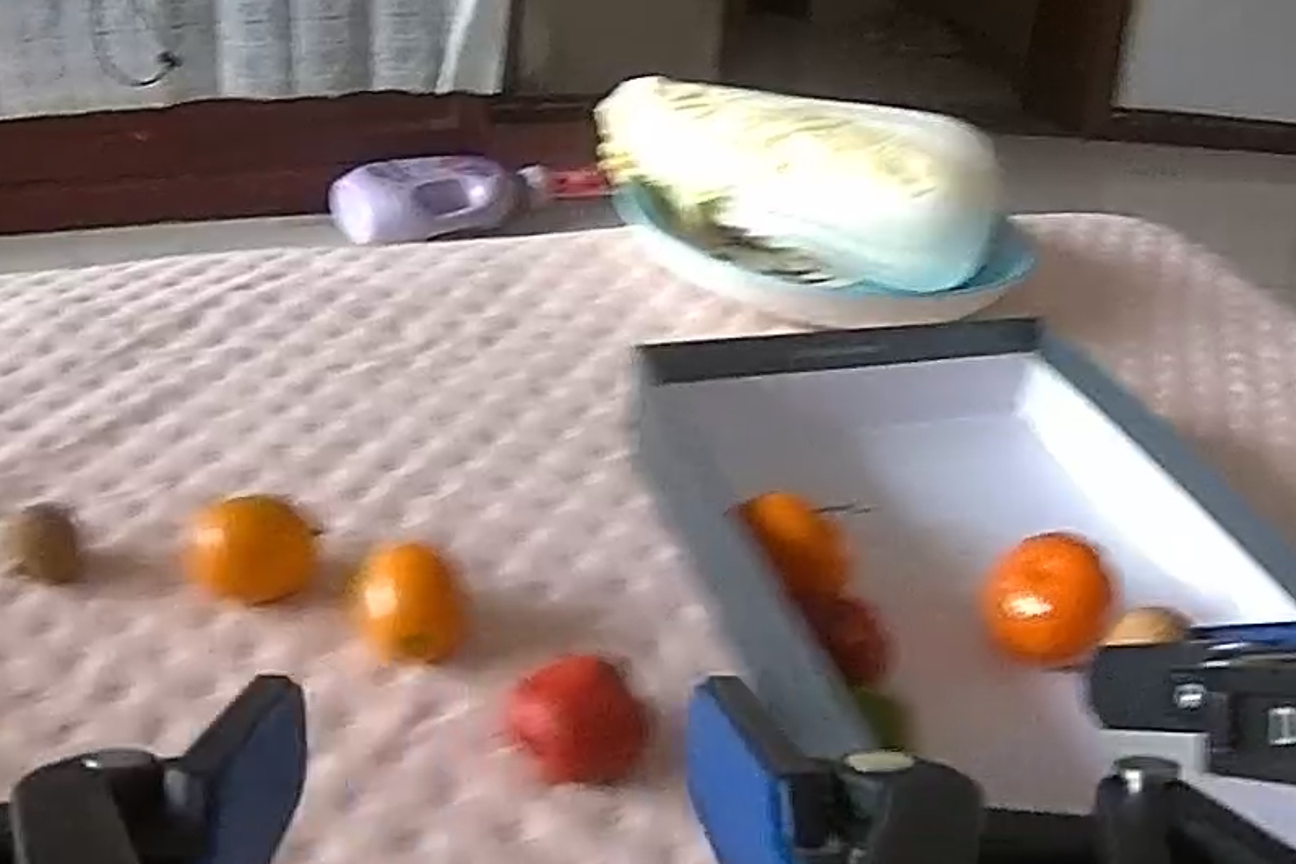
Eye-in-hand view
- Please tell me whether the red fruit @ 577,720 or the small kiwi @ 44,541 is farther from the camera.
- the small kiwi
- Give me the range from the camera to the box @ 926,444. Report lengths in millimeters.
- 440 millimeters
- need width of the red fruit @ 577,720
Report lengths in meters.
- 0.032 meters
